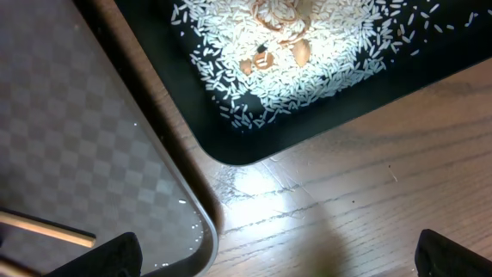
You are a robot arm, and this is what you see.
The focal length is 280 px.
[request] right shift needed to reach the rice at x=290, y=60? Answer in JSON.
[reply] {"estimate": true}
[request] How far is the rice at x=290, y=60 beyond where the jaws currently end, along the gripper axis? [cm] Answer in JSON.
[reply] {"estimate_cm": 12.3}
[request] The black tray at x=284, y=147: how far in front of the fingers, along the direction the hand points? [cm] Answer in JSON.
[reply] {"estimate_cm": 8.6}
